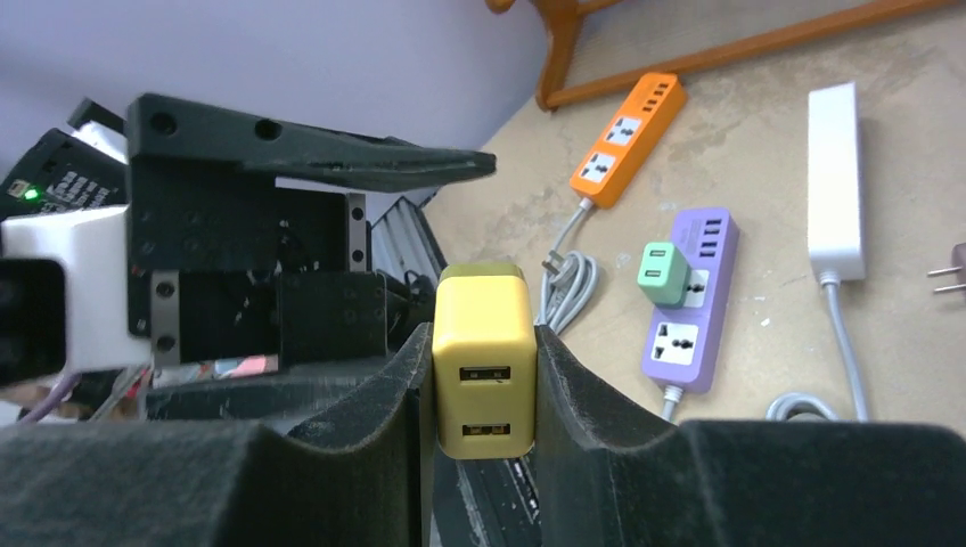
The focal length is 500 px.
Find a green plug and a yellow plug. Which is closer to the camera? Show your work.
Green plug: at (662, 276), depth: about 38.4 cm
Yellow plug: at (484, 339), depth: about 11.6 cm
Compare the depths: 11.6 < 38.4
Answer: yellow plug
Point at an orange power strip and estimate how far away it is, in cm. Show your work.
Position in the image: (655, 101)
Endpoints: (588, 197), (673, 75)
Size in pixels = sqrt((673 - 588)^2 + (197 - 75)^2) = 149 px
Physical size: about 16.3 cm
Depth = focal length * physical size / size in pixels = 500 * 16.3 / 149 = 54.7 cm
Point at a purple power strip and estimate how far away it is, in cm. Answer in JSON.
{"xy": [679, 359], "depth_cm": 39.5}
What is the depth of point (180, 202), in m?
0.178
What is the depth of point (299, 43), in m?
0.628
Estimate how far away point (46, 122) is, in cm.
58.5
